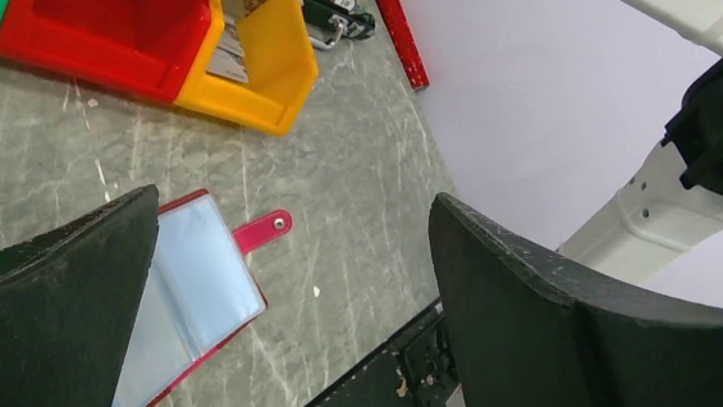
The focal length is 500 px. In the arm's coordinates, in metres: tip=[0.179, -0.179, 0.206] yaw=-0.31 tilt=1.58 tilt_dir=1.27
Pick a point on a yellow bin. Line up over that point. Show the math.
Yellow bin: at (280, 60)
Spot straight below the gripper: (3, 338)
Offset right in the image ≈ 0.123 m
Offset up in the image ≈ 0.279 m
Image right, in the arm's axes = (cos(yaw), sin(yaw)) = (cos(-0.31), sin(-0.31)) = (0.952, -0.305)
Image up, in the arm's axes = (-sin(yaw), cos(yaw)) = (0.305, 0.952)
Move = offset right × image right + offset up × image up = 0.123 × (0.952, -0.305) + 0.279 × (0.305, 0.952) = (0.202, 0.228) m
Goal = tip + move = (0.179, -0.179) + (0.202, 0.228) = (0.381, 0.049) m
Length of the move = √(0.202² + 0.228²) = 0.305 m
Lined up before the move (within 0.02 m)? 0.305 ≥ 0.02, so no
